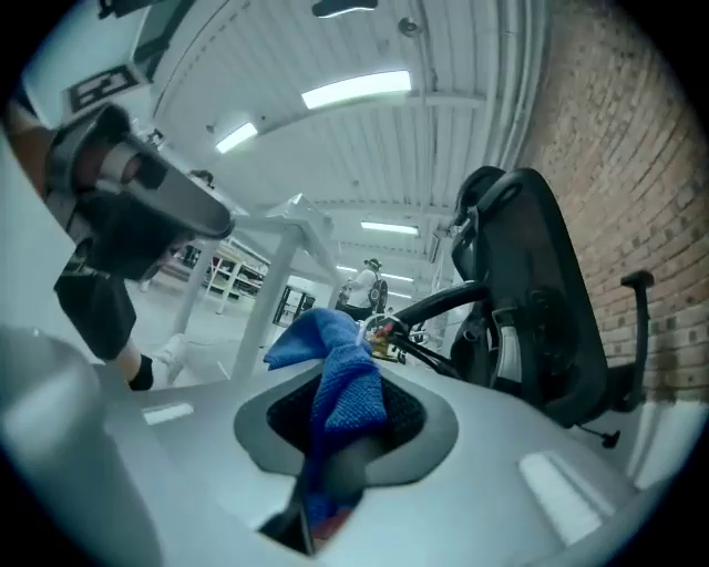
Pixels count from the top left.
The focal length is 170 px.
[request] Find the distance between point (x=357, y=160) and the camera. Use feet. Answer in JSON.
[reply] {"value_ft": 7.8}
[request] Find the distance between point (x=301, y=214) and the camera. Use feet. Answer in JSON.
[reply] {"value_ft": 2.7}
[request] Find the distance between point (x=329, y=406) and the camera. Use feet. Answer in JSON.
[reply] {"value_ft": 0.2}
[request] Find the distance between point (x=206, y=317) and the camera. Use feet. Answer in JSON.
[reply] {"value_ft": 4.6}
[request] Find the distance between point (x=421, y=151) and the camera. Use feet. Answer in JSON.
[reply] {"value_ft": 6.2}
